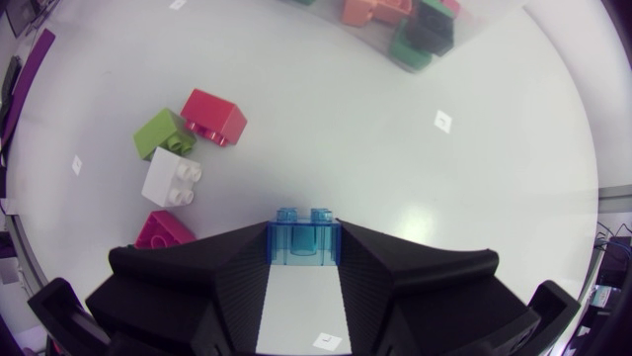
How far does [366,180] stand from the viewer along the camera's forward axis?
147mm

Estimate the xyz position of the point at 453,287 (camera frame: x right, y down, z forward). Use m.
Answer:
(0.033, 0.027, 0.037)

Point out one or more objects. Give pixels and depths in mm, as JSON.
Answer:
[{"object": "blue brick", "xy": [303, 240], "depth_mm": 93}]

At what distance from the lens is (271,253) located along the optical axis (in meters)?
0.092

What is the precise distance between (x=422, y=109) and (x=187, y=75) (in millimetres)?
189

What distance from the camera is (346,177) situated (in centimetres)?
14.7

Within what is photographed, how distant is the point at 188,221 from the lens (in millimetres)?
138

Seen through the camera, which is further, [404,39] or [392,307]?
[404,39]

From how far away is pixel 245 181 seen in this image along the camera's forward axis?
0.144m

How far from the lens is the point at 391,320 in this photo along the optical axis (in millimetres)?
39

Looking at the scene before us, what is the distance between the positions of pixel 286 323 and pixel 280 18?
24.1 cm

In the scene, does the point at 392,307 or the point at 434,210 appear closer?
the point at 392,307

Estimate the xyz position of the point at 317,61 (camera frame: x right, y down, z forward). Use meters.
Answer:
(0.008, -0.079, 0.157)

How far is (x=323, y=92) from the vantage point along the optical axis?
15.4 cm

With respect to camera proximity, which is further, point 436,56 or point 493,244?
point 493,244

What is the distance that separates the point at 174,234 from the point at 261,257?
0.072 meters

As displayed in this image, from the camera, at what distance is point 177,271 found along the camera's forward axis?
0.037 meters

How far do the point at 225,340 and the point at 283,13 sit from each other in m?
0.215
